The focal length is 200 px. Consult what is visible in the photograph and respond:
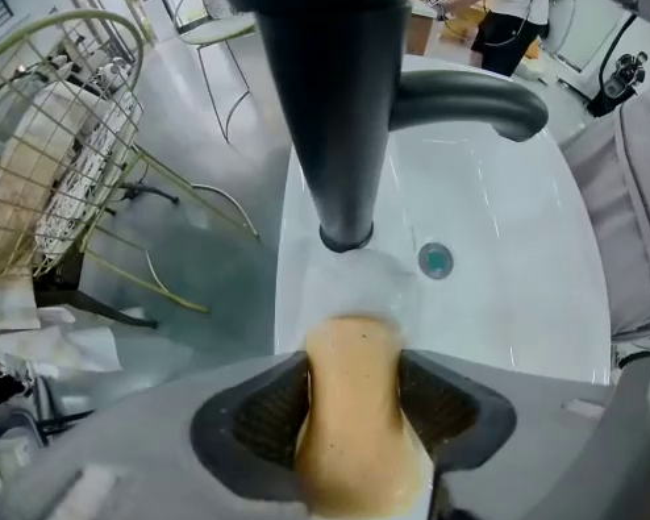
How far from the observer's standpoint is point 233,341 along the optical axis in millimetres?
619

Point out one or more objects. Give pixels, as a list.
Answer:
- white sink (507, 267)
- drain (437, 262)
- black faucet (336, 96)

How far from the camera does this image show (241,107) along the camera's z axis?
0.900 metres

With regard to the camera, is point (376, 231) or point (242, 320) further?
point (242, 320)

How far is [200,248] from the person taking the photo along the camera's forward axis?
0.708 metres

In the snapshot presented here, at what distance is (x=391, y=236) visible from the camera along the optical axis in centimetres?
16.9

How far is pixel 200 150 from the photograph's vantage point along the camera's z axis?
84.3 centimetres

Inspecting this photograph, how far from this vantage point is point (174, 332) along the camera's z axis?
64.4cm

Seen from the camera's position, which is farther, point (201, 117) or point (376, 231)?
point (201, 117)

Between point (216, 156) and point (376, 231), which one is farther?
point (216, 156)

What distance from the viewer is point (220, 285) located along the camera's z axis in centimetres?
66.7

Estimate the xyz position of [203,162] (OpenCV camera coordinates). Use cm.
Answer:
(-58.2, -44.9, 81.8)

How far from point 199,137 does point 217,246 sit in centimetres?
67.2

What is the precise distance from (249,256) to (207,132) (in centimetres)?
77.3

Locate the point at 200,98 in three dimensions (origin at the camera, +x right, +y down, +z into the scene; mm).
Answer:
(-853, -1046, 991)

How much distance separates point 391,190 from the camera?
182 mm

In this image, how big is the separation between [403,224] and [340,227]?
7.4 centimetres
